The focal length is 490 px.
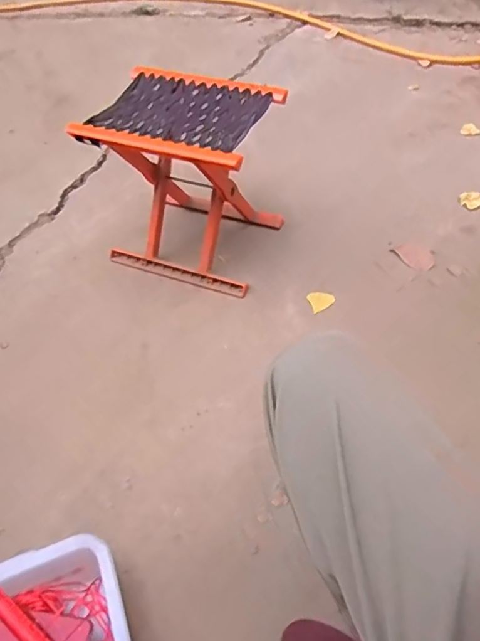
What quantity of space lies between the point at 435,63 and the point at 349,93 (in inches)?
13.63

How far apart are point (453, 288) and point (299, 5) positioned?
1.57 m

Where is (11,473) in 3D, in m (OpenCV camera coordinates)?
(-0.371, 0.249, 0.804)

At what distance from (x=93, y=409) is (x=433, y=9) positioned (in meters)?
2.04

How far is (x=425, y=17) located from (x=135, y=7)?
1183 millimetres

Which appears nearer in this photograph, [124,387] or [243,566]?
[243,566]

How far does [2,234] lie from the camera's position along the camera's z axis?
119.2 cm

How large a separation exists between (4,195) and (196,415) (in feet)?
2.83

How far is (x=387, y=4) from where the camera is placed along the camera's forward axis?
1.98 m

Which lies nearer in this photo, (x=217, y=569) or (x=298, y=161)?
(x=217, y=569)

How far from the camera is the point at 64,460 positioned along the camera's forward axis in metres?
0.82

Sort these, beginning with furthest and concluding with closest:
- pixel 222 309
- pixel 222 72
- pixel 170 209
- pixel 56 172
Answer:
pixel 222 72
pixel 56 172
pixel 170 209
pixel 222 309

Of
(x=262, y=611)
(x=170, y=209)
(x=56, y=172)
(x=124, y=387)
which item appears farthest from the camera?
(x=56, y=172)

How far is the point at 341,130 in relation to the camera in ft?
4.75

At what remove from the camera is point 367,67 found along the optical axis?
168.0 centimetres

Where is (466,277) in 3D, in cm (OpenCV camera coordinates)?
(47.8, -9.1, 104.4)

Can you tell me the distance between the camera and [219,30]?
1.91m

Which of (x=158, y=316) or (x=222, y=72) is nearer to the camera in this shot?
(x=158, y=316)

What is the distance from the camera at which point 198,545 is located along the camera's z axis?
71.4 centimetres

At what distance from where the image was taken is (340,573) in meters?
0.39

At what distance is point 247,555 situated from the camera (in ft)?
2.30

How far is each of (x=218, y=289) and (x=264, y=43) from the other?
4.142 ft

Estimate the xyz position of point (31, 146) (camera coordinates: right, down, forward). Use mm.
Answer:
(-604, -504, 1434)
